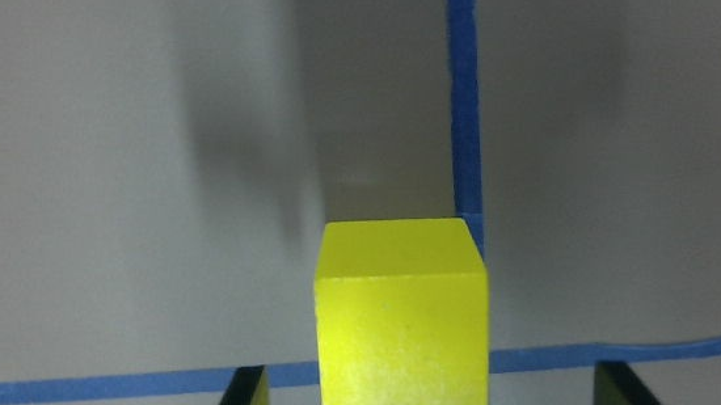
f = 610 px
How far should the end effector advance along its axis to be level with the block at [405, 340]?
The forward distance from the fingertips along the gripper's axis to the block at [405, 340] is 1.6 centimeters.
